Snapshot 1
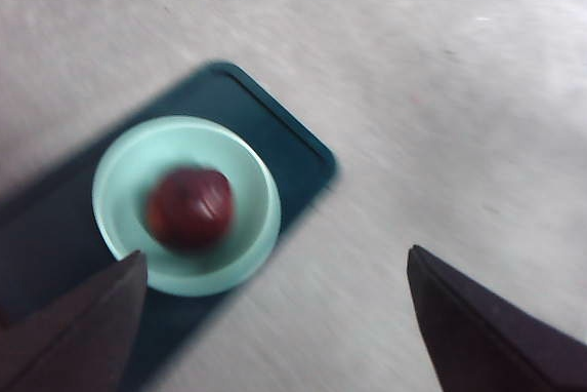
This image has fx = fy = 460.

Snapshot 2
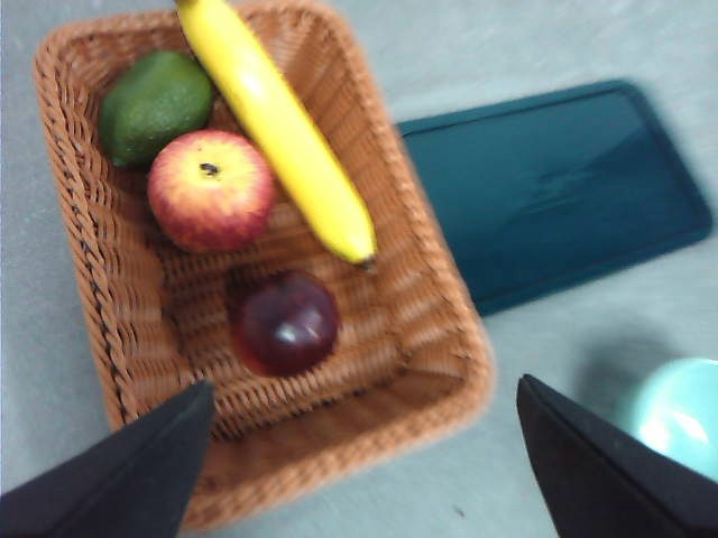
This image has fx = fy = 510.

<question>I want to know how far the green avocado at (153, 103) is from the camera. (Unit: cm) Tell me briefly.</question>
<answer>Close to 29.3 cm.</answer>
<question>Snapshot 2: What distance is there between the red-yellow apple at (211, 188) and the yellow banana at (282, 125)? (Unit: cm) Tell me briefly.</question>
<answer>The distance is about 7.0 cm.</answer>
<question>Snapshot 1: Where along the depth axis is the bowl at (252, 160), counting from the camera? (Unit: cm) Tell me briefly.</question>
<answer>That's 35.3 cm.</answer>
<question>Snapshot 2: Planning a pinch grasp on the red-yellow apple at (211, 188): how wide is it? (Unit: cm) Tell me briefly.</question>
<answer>6.8 cm, roughly.</answer>
